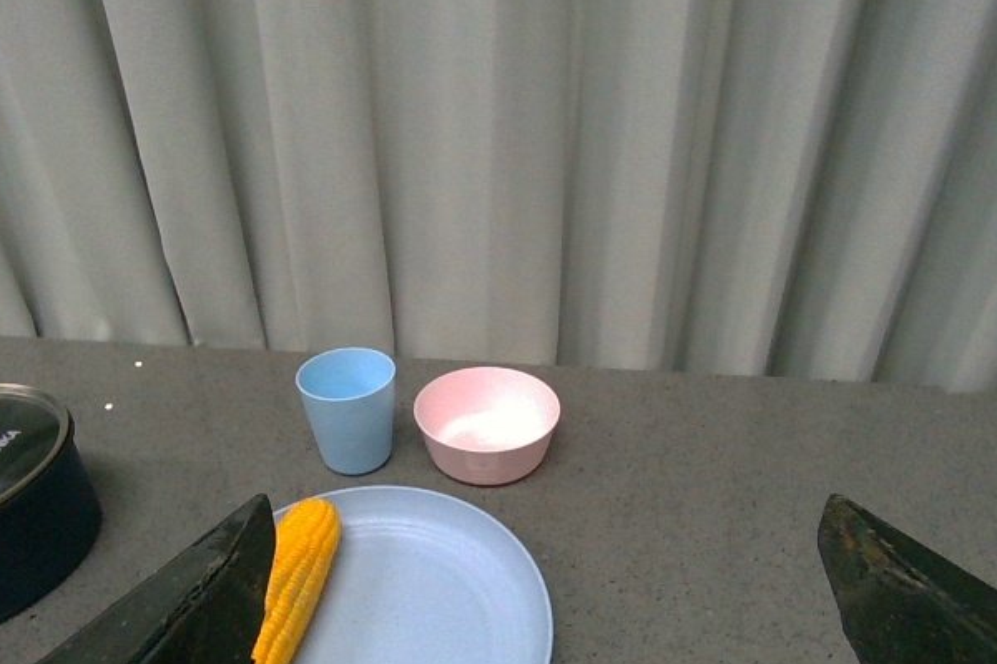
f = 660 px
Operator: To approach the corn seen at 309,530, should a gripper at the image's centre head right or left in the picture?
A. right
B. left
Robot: B. left
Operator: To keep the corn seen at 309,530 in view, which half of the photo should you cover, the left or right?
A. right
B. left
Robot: A. right
